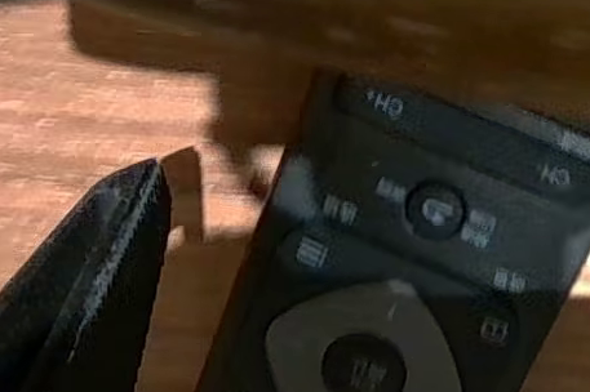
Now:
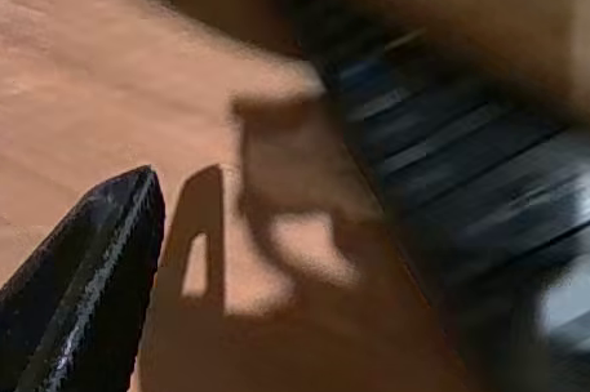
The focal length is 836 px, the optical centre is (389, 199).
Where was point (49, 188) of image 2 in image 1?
hidden
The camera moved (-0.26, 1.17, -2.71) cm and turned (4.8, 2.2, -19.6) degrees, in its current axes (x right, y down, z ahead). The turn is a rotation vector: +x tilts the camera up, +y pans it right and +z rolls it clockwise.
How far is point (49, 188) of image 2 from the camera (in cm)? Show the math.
Match in image 1: hidden, so can't triangulate
Depth by eye ≈ 18.1 cm
